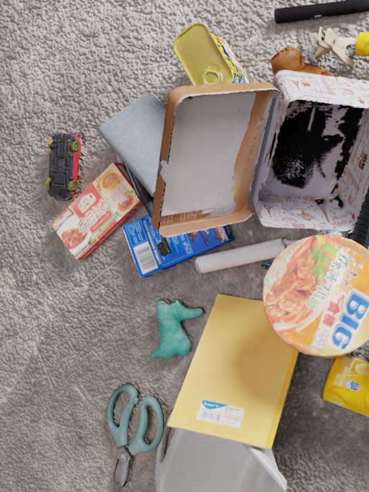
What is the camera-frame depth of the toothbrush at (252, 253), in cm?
88.8
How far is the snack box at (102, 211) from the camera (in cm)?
97.4
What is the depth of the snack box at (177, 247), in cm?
93.2
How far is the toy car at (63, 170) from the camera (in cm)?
98.5
